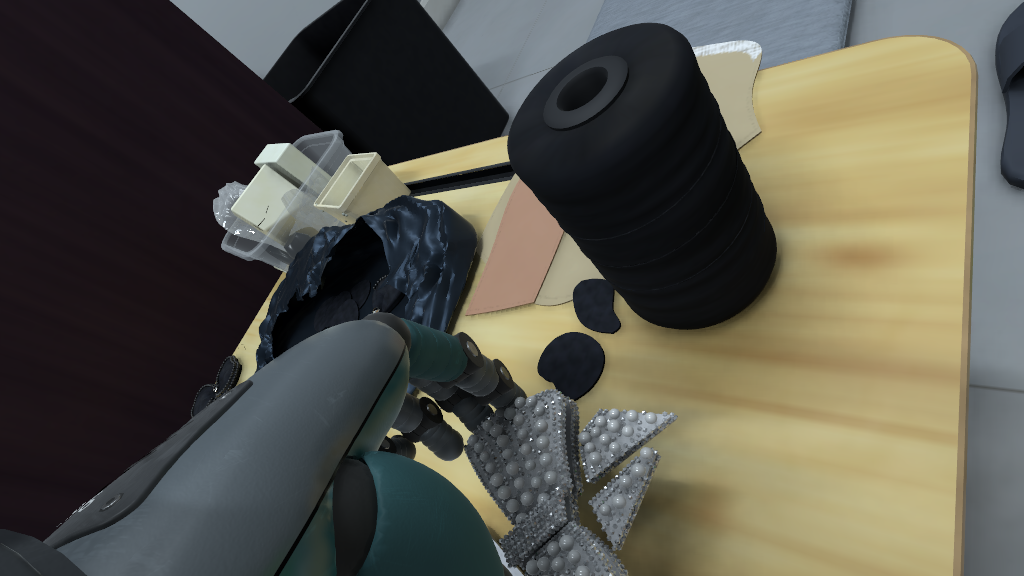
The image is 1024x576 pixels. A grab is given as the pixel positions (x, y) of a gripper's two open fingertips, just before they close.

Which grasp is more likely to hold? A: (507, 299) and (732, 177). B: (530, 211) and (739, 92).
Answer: B

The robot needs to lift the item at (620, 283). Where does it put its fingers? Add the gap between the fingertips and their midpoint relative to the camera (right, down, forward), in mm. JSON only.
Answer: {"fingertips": [[527, 220], [734, 76]], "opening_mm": 90, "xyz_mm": [42, -51, 186]}

